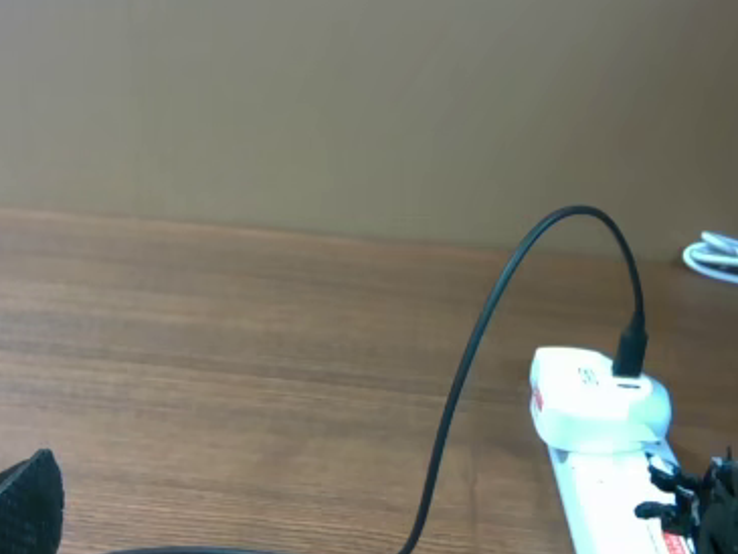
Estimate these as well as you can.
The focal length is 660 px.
**Find the depth of pixel 459,290. [inches]**
22.0 in

**How far is pixel 81,326 to the socket near 605,486 (inches)?**
13.8 in

**Who's farther from the camera here, the socket near 605,486 or pixel 11,77?**
Pixel 11,77

**the depth at pixel 247,379 (inches)?**
16.7 in

**how far apart pixel 71,348 and pixel 130,322
[inches]**
1.8 in

**Which would the camera see as farther away: pixel 71,348 or pixel 130,516?**
Pixel 71,348

**Kindly provide the distance between pixel 130,516 and pixel 11,77. [inches]**
17.3 in

